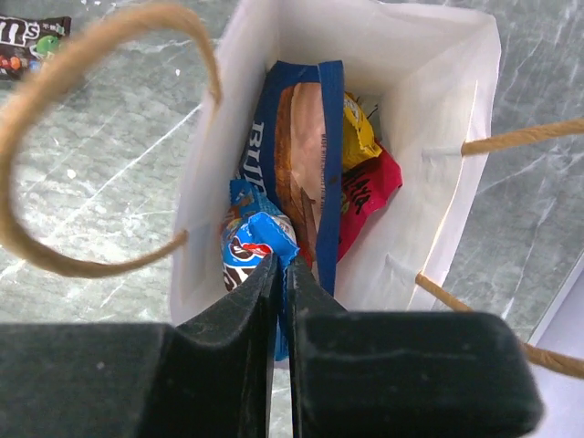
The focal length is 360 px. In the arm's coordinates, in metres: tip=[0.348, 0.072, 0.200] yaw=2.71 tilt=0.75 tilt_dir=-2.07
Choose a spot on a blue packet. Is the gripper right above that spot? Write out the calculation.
Blue packet: pixel (258, 232)
Where the gripper would land: (281, 206)
Error right in the image ≈ -0.014 m
Error up in the image ≈ 0.009 m, ignoring height (the point only appears below the landing spot because of the viewpoint)
Image right, in the arm's axes = (cos(yaw), sin(yaw)) = (cos(2.71), sin(2.71)) = (-0.908, 0.418)
Image up, in the arm's axes = (-sin(yaw), cos(yaw)) = (-0.418, -0.908)
Move = error right · image right + error up · image up = -0.014 · (-0.908, 0.418) + 0.009 · (-0.418, -0.908) = (0.009, -0.014) m
Goal = tip + move = (0.348, 0.072) + (0.009, -0.014) = (0.357, 0.058) m
Length of the move = √(0.009² + (-0.014)²) = 0.017 m
Lined up (within 0.02 m)? 0.017 < 0.02, so yes
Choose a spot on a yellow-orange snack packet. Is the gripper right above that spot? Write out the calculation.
Yellow-orange snack packet: pixel (359, 146)
Where the gripper would land: (281, 206)
Error right in the image ≈ 0.048 m
Error up in the image ≈ 0.049 m
Image right, in the arm's axes = (cos(yaw), sin(yaw)) = (cos(2.71), sin(2.71)) = (-0.908, 0.418)
Image up, in the arm's axes = (-sin(yaw), cos(yaw)) = (-0.418, -0.908)
Move = error right · image right + error up · image up = 0.048 · (-0.908, 0.418) + 0.049 · (-0.418, -0.908) = (-0.064, -0.024) m
Goal = tip + move = (0.348, 0.072) + (-0.064, -0.024) = (0.284, 0.048) m
Length of the move = √((-0.064)² + (-0.024)²) = 0.068 m
Lined up (within 0.02 m)? 0.068 ≥ 0.02, so no
